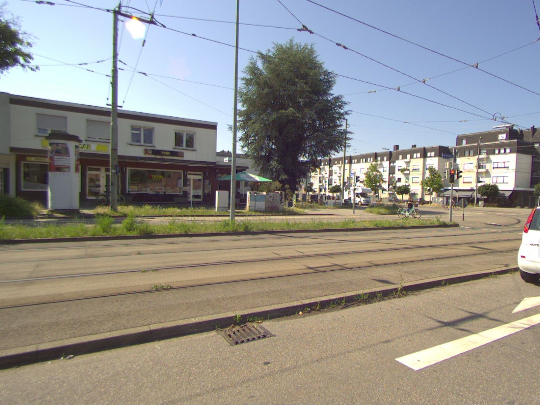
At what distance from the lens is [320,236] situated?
1145cm

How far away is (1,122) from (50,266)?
849 inches

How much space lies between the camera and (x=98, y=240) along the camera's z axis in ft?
29.9

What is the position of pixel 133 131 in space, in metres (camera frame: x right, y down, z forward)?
(-12.85, -6.46, 31.98)

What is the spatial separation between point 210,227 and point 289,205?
15.0 m

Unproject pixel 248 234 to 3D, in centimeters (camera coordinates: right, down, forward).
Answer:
(-71, 104, 1118)

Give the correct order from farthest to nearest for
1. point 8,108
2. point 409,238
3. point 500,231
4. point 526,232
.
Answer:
point 8,108 > point 500,231 > point 409,238 > point 526,232

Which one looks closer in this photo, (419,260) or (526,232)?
(526,232)

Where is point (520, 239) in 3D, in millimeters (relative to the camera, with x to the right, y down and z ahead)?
(4801, 687, 6162)

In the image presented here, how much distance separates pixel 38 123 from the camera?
23250 mm

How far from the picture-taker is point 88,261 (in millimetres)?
6723

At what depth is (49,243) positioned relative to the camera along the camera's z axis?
8.51m

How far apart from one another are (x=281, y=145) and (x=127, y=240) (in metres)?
30.7

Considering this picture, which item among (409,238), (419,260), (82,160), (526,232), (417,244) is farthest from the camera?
(82,160)

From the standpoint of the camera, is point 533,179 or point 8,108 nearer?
point 8,108

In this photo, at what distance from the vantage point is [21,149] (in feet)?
74.9

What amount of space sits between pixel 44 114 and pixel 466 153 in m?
73.5

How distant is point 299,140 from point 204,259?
33456mm

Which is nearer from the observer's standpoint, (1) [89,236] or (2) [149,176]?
(1) [89,236]

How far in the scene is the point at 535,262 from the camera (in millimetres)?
5830

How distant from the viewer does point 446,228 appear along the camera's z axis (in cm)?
1506

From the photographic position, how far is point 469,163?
68674 mm

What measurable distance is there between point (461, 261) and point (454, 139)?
258 ft
